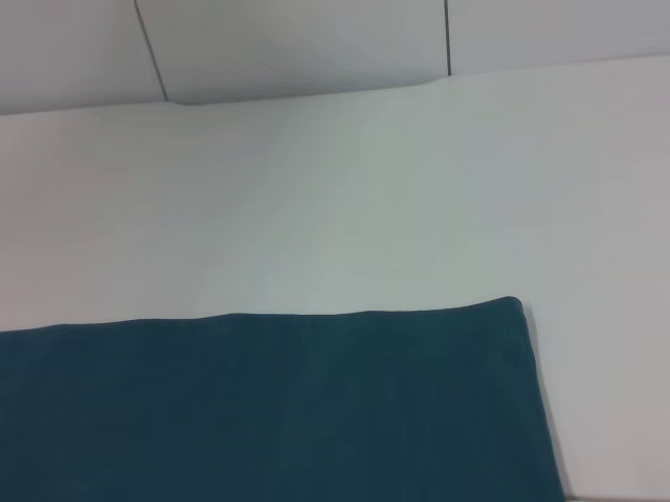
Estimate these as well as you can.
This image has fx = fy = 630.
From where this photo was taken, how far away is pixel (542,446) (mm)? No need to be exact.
342 mm or so.

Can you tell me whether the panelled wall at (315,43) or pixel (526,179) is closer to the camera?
Pixel (526,179) sits closer.

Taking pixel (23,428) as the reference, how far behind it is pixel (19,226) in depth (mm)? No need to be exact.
240 mm farther.

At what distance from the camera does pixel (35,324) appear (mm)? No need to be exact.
Approximately 510 mm.

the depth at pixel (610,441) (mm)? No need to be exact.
Pixel (610,441) sits about 338 mm away.

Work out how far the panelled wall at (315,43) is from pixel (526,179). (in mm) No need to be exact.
The distance is about 358 mm.

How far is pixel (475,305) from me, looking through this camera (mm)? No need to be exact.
441 mm or so.

